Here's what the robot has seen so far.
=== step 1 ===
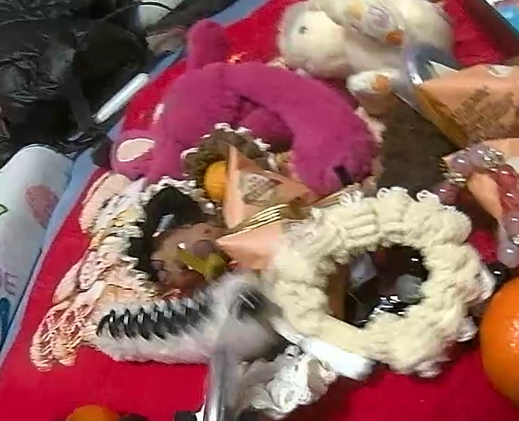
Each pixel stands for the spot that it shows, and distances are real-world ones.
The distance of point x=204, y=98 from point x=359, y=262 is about 19.0 cm.
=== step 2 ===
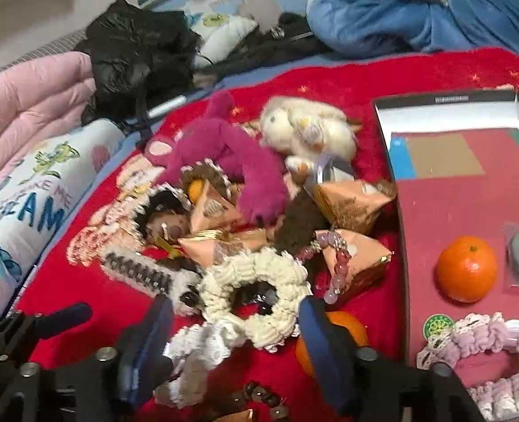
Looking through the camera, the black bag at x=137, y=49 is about 75.2 cm away.
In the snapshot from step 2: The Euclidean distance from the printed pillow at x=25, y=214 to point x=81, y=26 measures 140.9 cm.
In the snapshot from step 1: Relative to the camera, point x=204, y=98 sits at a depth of 29.5 cm.
